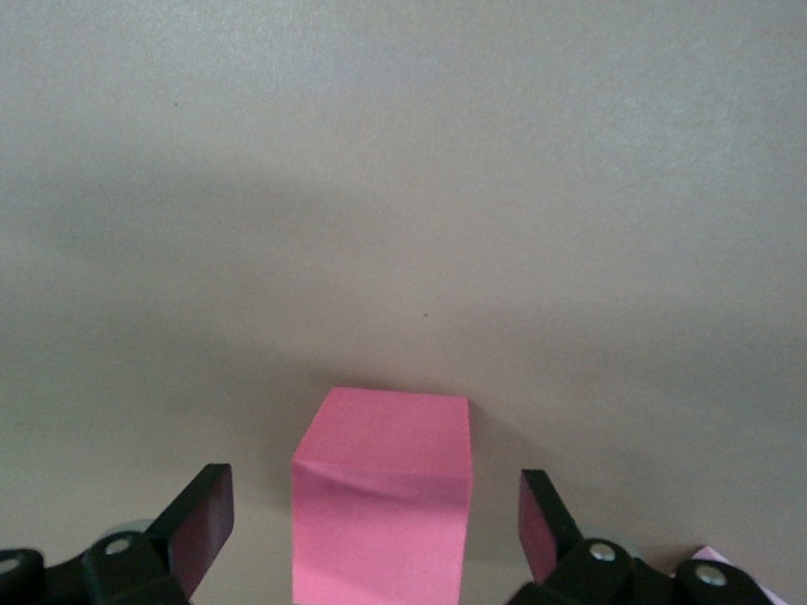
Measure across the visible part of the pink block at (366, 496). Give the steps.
Real size ≈ 5.7 cm
Edges: (293, 496), (469, 496)
Size in pixels = 469 − 293 = 176 px
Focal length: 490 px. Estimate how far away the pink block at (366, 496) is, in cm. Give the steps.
Depth = focal length × real size ÷ size in pixels = 490 × 5.7 ÷ 176 = 15.9 cm
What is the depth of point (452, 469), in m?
0.16
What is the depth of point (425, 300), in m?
0.20
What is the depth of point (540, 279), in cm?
19.3
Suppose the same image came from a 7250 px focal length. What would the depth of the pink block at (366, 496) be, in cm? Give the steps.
Depth = focal length × real size ÷ size in pixels = 7250 × 5.7 ÷ 176 = 234.8 cm
